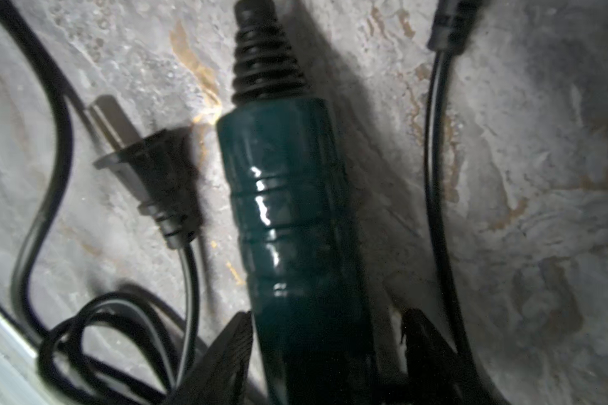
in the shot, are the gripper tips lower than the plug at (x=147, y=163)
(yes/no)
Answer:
Yes.
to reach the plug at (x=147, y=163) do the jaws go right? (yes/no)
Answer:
No.
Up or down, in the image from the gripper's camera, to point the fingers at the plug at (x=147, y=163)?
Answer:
up
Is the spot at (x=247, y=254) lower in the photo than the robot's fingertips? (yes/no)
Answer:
No.
